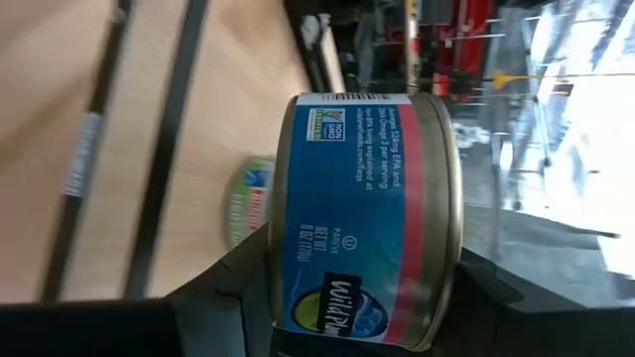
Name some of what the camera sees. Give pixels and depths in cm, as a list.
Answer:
- label wall (367, 217): 7.8 cm

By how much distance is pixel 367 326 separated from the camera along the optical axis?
0.283 feet

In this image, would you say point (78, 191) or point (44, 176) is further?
point (44, 176)

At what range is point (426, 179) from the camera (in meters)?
0.079

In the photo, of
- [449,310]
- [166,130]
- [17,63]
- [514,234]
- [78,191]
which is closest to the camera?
[449,310]

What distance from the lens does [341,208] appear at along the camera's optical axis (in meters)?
0.079

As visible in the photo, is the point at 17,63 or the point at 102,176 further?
the point at 17,63

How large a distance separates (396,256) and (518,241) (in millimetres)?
3444

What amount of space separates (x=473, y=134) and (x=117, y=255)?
165.74 inches

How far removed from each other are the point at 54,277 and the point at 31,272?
0.158 meters

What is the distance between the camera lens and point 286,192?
0.080 metres

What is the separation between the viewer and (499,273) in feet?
0.234

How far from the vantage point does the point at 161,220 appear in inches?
6.38

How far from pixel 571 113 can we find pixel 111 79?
14.882 ft

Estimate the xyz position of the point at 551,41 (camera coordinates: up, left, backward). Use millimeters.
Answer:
(1637, -2730, -3742)

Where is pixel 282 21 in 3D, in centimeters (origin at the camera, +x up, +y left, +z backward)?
(27.3, 6.4, -55.1)

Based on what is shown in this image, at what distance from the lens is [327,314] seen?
85mm

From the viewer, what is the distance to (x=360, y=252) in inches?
3.11
